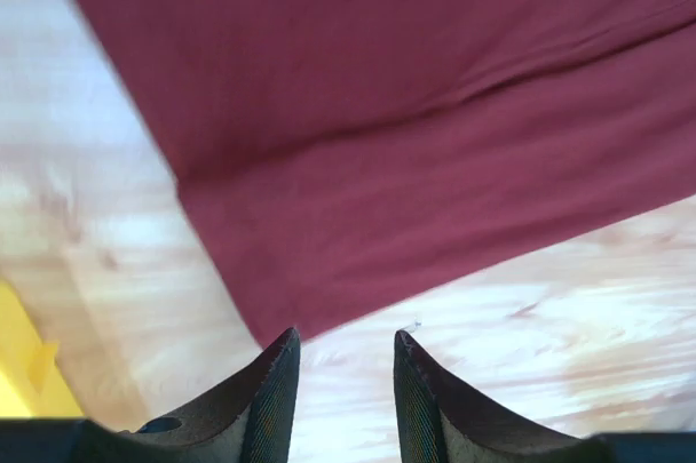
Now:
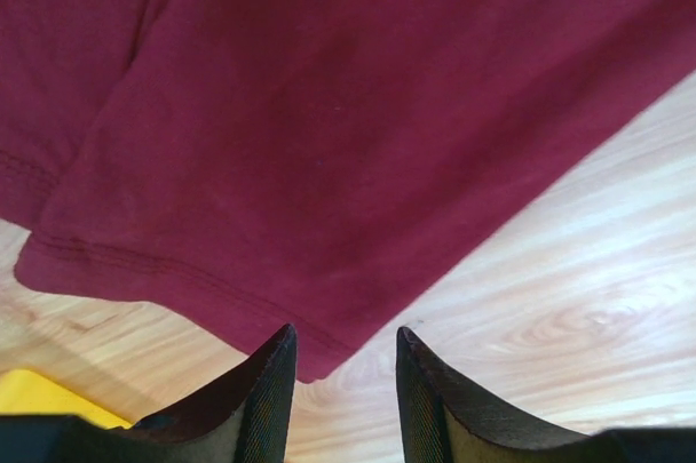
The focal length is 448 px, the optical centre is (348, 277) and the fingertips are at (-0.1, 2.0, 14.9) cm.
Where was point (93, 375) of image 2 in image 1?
[70, 309]
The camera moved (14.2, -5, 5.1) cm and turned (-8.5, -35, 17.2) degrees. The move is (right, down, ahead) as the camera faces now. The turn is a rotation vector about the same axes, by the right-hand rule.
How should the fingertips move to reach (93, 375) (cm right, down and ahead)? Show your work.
Same point in image 1: (70, 309)
Lens distortion: small
Without the rotation = (70, 309) rotated by (8.5, 35, -17.2) degrees = (379, 272)
Parallax in x = 379 − 93 = 286 px
Pixels from centre = 379 − 348 = 31 px
Depth = (focal length × move right − pixels from centre × move ahead) ÷ parallax = (448 × 14.2 − 31 × 5.1) ÷ 286 = (6361.6 − 158.1) ÷ 286 = 6203.5 ÷ 286 = 21.7 cm
Right of the camera ≈ -12.5 cm
Down from the camera ≈ 4.8 cm
From the fingertips = (right, down, depth) − fingertips = (-12.5, 4.8, 21.7) − (-0.1, 2.0, 14.9) = (-12.4, 2.8, 6.8) cm
Would closing now pinch that exact spot? no
